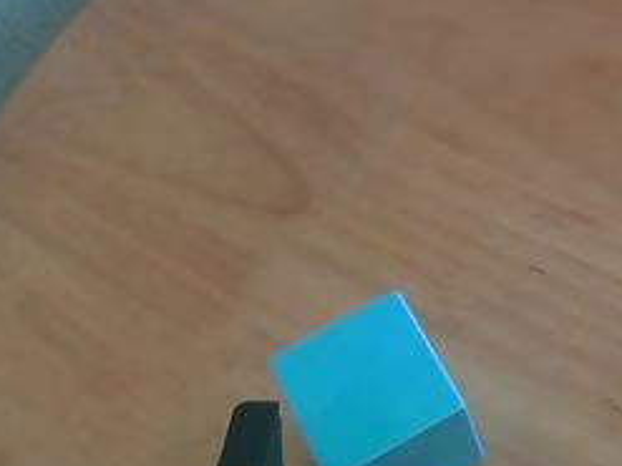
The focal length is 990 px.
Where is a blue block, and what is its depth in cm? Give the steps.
Location: (381, 411)
Opposite edges: (310, 447), (446, 372)
Size in pixels = sqrt((446 - 310)^2 + (447 - 372)^2) = 155 px
Physical size ≈ 2.9 cm
Distance from the camera = focal length * physical size / size in pixels = 990 * 2.9 / 155 = 18.5 cm
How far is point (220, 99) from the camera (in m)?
0.281
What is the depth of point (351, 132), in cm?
26.7
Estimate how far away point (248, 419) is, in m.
0.162
